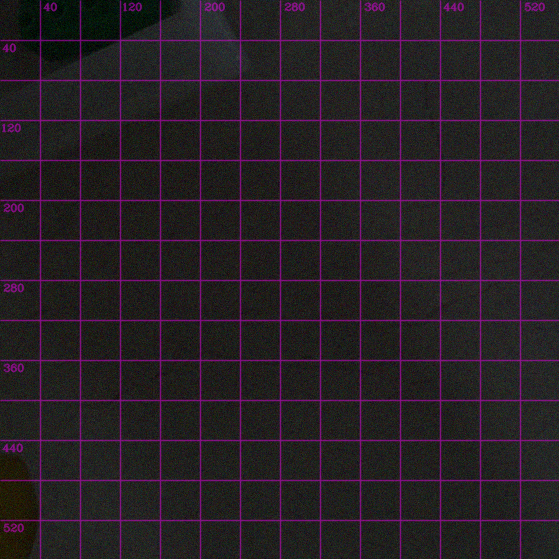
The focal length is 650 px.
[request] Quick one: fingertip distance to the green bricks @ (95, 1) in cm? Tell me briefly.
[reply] The separation between the fingertips and the green bricks @ (95, 1) measures 24.6 cm.
